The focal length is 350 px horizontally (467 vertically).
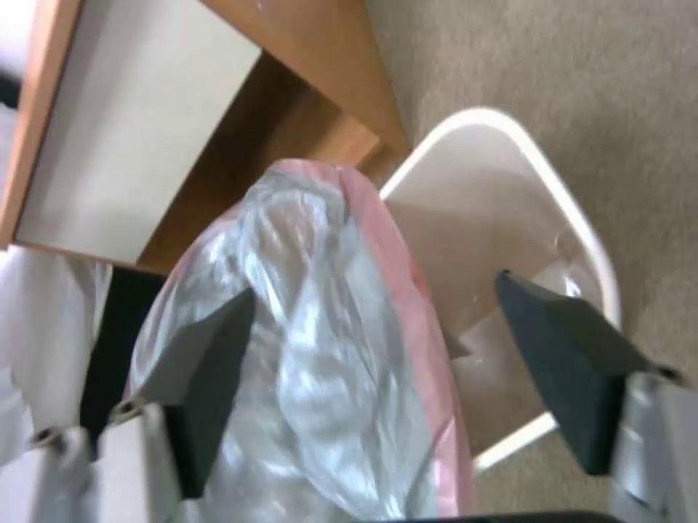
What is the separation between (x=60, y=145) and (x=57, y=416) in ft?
0.873

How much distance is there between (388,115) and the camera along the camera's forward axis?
557 mm

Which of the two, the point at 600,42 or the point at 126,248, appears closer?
the point at 600,42

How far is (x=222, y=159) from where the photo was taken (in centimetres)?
80.8

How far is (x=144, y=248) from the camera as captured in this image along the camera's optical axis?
0.548 metres

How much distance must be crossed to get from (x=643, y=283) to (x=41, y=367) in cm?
72.3

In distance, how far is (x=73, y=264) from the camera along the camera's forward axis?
56.4 cm

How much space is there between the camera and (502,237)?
0.328 meters

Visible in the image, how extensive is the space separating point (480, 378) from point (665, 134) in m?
0.279

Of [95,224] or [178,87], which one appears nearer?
[178,87]

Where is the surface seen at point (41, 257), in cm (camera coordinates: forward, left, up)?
(53.5, 47.4, 0.5)

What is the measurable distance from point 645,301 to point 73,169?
638mm

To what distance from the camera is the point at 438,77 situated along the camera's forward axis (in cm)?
56.0

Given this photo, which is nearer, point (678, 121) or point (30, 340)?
point (678, 121)

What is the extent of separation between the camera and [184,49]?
354 mm

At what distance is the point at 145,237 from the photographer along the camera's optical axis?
529mm

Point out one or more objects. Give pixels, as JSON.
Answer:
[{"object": "bag", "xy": [313, 349]}]

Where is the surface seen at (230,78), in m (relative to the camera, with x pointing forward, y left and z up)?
(0.391, 0.133, 0.153)
